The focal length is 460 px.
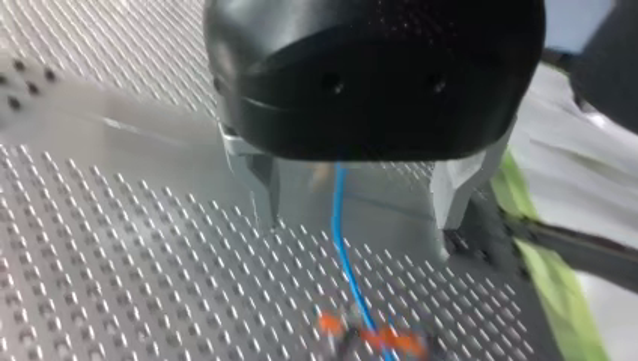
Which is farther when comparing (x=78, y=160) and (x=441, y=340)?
(x=78, y=160)

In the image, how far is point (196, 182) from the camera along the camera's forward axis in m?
0.410

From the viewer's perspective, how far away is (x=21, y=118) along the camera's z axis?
15.96 inches

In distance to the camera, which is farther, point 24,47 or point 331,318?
point 24,47

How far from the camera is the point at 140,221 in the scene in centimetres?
35.8

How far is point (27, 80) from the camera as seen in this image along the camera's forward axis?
0.447 metres

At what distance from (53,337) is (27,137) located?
200 mm

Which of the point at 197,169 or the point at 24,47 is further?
the point at 24,47

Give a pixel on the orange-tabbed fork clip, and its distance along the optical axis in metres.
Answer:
[367, 340], 0.336 metres

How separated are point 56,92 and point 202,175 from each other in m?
0.172

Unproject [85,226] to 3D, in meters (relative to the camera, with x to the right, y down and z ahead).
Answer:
(-0.178, 0.024, 0.342)

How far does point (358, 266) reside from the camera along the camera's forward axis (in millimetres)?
391

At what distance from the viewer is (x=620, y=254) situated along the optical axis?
53.8 centimetres

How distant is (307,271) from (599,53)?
3.005ft

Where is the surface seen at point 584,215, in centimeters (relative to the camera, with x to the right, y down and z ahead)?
(32.5, 2.6, 57.4)

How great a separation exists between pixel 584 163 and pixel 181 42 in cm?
61.2

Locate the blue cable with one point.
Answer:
(337,224)

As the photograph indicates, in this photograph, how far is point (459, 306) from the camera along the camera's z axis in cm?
39.0

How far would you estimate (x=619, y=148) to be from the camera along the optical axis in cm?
81.3
